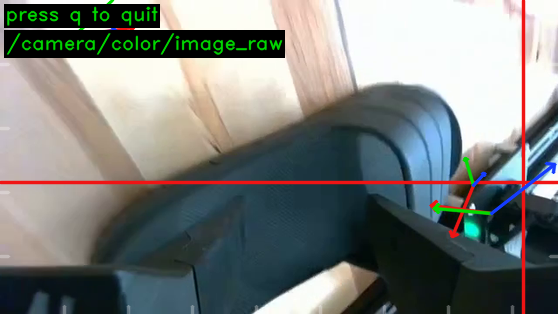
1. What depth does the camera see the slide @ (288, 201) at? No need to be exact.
Maybe 13 centimetres.
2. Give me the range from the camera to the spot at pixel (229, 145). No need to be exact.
Approximately 14 centimetres.
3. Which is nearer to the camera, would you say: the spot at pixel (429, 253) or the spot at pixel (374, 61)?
I'd say the spot at pixel (429, 253).
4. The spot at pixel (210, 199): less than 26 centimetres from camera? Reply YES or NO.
YES
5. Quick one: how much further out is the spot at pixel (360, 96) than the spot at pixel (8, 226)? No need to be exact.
Around 7 centimetres deeper.
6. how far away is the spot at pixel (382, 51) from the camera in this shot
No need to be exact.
Somewhere near 18 centimetres.
